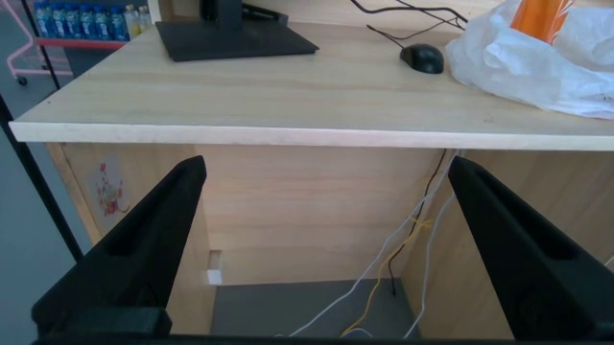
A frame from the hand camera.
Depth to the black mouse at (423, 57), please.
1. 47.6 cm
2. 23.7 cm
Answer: 1.
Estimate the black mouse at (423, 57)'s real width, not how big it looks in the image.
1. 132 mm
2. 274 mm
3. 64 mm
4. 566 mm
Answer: 3.
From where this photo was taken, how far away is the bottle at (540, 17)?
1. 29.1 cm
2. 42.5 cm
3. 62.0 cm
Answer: 2.
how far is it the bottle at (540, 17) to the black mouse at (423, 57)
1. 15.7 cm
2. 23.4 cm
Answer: 1.
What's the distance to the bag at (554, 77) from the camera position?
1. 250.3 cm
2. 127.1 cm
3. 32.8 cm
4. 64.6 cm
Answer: 3.
